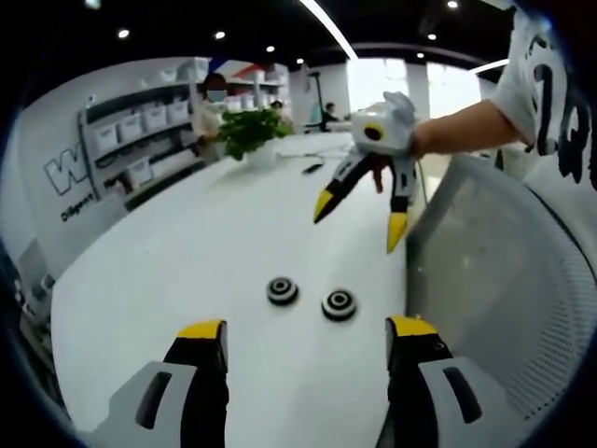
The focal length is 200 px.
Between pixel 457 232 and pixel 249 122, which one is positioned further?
pixel 249 122

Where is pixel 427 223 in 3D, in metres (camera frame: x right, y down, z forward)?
(0.226, -0.009, 0.309)

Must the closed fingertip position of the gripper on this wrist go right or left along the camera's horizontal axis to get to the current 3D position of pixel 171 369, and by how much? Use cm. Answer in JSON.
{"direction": "left", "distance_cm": 5.3}

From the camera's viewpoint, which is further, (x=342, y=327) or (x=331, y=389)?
(x=342, y=327)

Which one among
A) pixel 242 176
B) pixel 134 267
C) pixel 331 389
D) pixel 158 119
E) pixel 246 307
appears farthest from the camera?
pixel 158 119

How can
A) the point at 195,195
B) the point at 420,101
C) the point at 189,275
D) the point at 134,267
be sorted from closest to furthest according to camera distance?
the point at 189,275 < the point at 134,267 < the point at 195,195 < the point at 420,101

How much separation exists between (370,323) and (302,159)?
855 millimetres

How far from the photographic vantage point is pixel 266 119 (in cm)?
76.6

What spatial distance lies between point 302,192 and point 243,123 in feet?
1.543

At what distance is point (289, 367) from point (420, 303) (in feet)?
0.671

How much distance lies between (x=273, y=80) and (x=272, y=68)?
36.4 cm

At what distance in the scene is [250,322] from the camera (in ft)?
0.782

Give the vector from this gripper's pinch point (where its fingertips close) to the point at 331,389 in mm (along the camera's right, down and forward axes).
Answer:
(26, 109, 39)

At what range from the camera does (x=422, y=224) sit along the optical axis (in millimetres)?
322

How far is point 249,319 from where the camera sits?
242 mm

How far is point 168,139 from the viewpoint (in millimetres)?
2065

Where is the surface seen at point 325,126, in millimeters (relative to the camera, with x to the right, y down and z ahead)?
(247, -1157, 2032)

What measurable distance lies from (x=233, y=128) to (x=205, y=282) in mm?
697

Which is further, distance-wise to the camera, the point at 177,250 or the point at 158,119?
the point at 158,119

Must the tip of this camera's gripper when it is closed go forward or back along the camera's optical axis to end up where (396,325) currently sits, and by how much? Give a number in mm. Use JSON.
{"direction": "back", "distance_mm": 24}

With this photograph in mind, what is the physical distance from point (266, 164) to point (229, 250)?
59.6cm

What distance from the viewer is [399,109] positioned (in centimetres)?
18.4

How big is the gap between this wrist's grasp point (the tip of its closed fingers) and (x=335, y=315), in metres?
0.119

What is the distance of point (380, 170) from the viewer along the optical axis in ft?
0.919

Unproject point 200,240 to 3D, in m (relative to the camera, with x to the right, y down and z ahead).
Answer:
(-0.247, 0.029, 0.428)

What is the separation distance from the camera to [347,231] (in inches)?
15.20

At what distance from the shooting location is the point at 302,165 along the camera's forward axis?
0.825 metres
